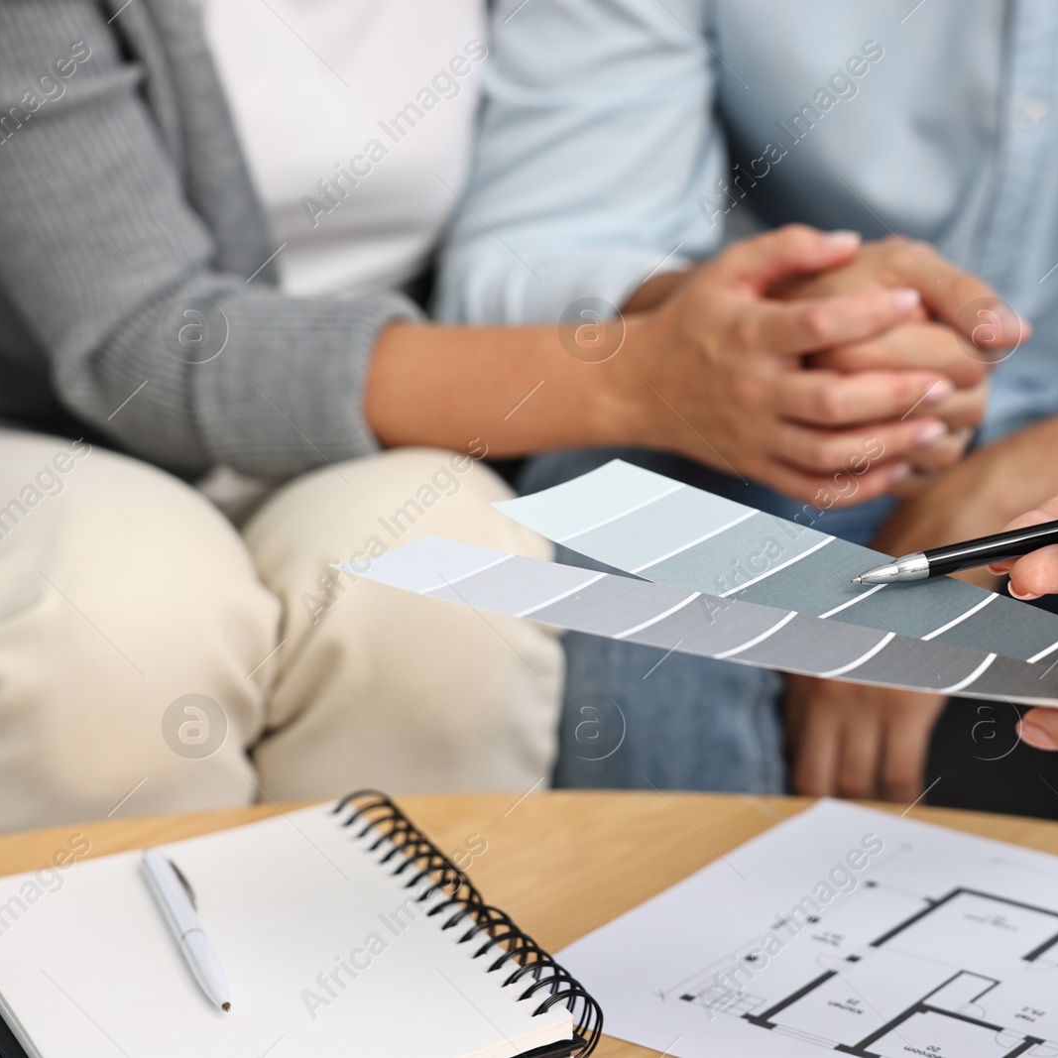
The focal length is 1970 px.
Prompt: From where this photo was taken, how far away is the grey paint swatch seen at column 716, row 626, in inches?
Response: 26.6 in

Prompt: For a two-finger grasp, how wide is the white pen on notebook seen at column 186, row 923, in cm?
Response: 1.0 cm

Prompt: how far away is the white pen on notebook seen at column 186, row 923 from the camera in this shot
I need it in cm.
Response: 72.3 cm

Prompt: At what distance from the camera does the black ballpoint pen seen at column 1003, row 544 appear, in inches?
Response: 28.3 in

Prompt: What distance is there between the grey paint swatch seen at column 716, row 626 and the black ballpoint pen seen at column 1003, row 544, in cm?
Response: 11.5 cm

